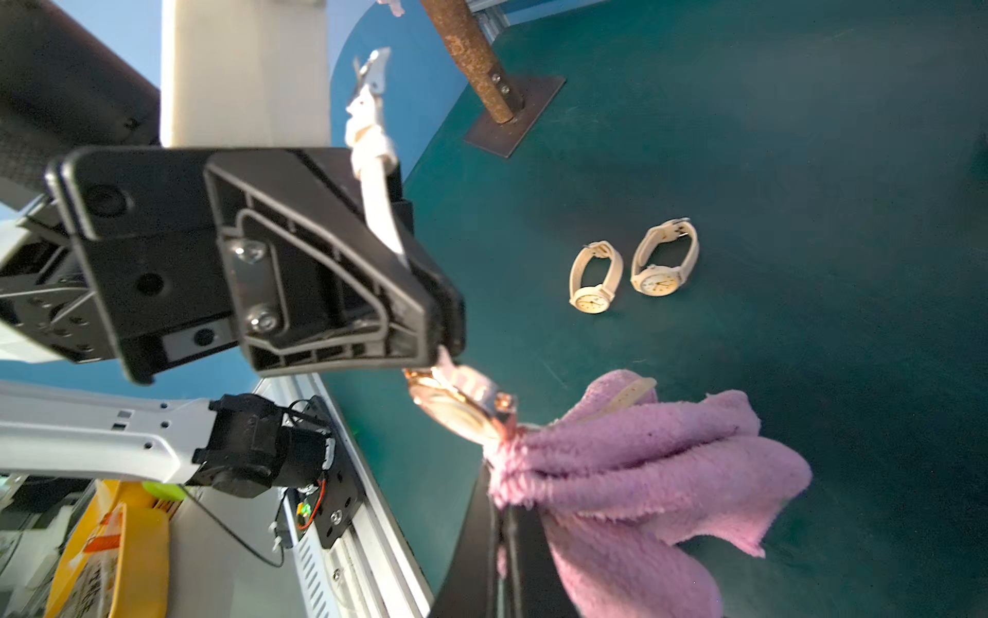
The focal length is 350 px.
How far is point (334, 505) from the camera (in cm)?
41.0
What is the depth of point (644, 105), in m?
0.428
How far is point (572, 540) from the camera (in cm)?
8.1
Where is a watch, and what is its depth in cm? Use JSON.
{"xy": [660, 279], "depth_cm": 29.4}
